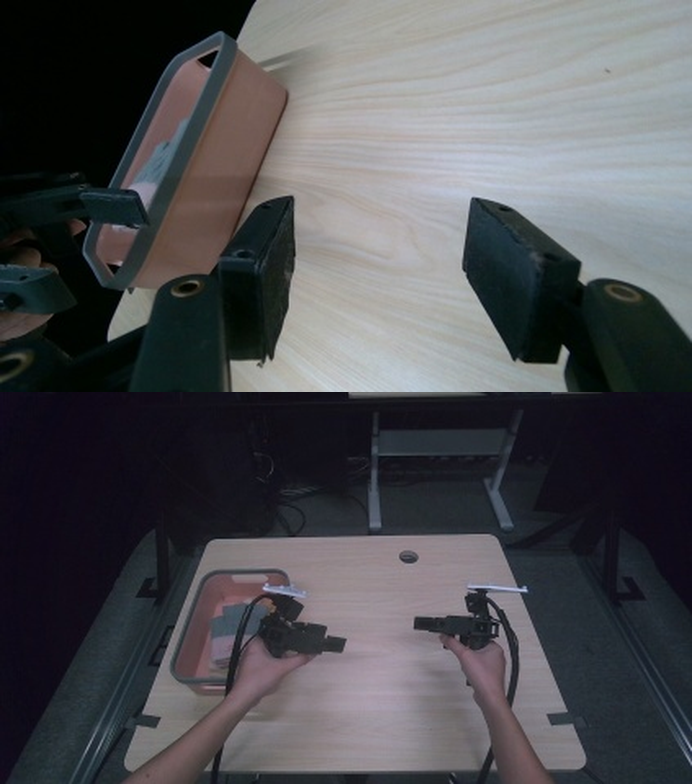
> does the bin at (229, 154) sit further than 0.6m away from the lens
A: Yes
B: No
B
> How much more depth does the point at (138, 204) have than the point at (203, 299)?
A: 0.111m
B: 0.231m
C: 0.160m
C
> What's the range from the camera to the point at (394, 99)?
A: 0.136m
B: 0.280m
B
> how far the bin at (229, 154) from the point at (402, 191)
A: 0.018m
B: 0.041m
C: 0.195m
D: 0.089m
C
